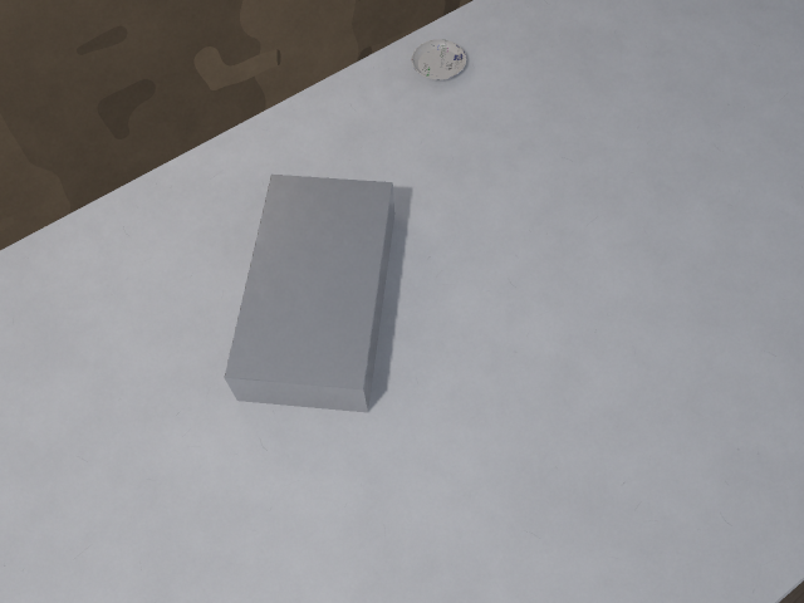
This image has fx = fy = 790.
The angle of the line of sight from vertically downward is 29°.
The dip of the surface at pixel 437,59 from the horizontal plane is 0°.
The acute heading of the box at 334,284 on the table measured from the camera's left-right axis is 84°.
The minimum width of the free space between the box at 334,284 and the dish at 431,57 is 18.3 cm.
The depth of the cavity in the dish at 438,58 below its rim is 0.7 cm.
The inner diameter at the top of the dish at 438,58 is 6.0 cm.
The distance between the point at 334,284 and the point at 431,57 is 35.0 cm.
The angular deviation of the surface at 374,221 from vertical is 90°.
